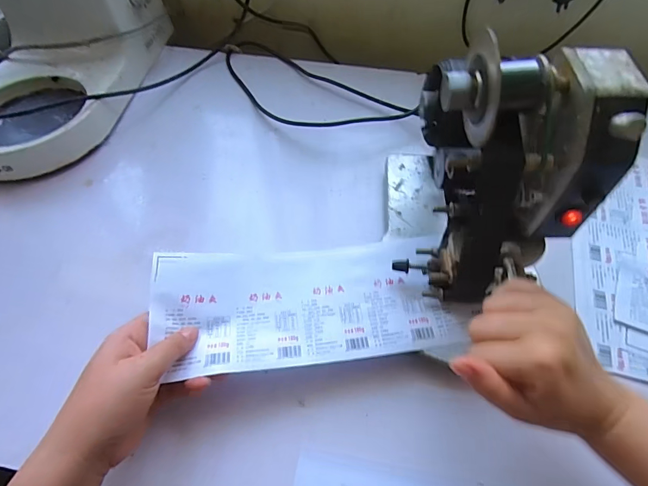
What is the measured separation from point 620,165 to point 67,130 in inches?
22.22

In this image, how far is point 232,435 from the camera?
324mm

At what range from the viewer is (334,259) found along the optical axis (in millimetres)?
395

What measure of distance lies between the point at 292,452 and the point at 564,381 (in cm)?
20.9

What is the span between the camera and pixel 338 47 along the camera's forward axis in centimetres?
71.2

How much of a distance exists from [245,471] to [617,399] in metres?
0.272

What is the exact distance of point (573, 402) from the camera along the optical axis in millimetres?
238

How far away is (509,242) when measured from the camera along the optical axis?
307 millimetres

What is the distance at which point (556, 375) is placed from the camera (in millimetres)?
233

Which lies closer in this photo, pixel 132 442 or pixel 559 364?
pixel 559 364

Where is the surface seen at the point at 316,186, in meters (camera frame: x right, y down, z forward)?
(-0.009, -0.070, 0.483)

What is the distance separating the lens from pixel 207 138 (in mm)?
529

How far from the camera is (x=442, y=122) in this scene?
0.375m

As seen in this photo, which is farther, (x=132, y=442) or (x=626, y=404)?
(x=132, y=442)

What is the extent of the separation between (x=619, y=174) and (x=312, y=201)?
11.71 inches

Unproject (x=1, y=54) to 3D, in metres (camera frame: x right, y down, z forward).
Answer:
(-0.472, -0.276, 0.586)

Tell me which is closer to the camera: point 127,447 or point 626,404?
point 626,404

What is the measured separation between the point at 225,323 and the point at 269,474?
12.6cm

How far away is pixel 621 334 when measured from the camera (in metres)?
0.365

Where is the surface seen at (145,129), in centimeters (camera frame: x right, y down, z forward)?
(-24.1, -15.4, 53.6)

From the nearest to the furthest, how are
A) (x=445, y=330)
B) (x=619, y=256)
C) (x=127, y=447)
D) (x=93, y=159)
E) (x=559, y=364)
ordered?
1. (x=559, y=364)
2. (x=127, y=447)
3. (x=445, y=330)
4. (x=619, y=256)
5. (x=93, y=159)

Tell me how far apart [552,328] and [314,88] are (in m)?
0.464

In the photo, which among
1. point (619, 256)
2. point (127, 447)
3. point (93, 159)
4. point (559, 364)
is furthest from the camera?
point (93, 159)
